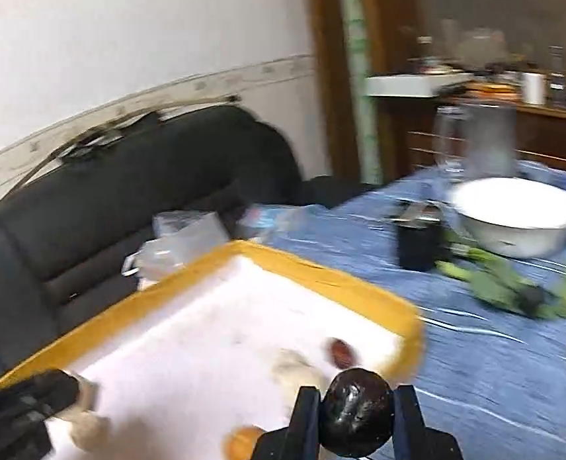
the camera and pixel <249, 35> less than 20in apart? no
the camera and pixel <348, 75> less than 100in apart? yes
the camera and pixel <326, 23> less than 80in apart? yes
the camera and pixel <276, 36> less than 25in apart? no
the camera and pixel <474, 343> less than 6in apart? no
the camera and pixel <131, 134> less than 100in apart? yes
